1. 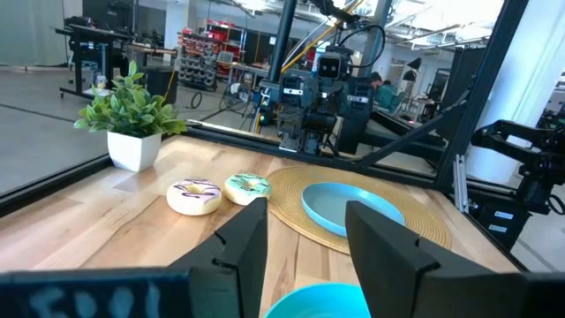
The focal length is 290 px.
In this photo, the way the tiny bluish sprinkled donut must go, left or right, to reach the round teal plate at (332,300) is right.
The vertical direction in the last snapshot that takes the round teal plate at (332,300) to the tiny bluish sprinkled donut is up.
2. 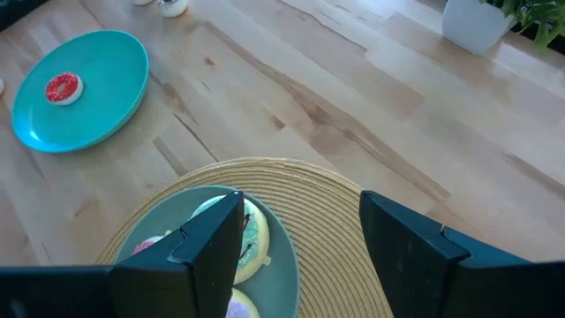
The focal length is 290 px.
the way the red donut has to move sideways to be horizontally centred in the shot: right.
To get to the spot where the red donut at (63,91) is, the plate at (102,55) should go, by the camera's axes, 0.032 m to the left, 0.061 m down and 0.035 m back.
